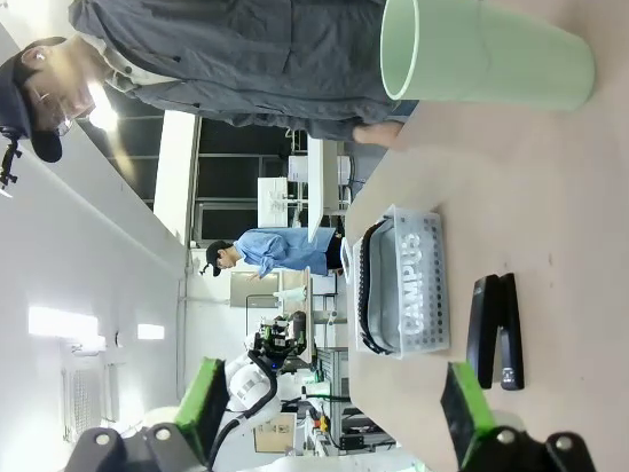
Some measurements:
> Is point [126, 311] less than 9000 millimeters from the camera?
Yes
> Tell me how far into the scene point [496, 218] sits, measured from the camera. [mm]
421 millimeters
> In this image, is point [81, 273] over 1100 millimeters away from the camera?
Yes
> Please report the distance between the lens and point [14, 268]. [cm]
198.6 centimeters
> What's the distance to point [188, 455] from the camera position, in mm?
83 millimeters
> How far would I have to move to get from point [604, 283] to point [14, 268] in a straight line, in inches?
104.0 inches
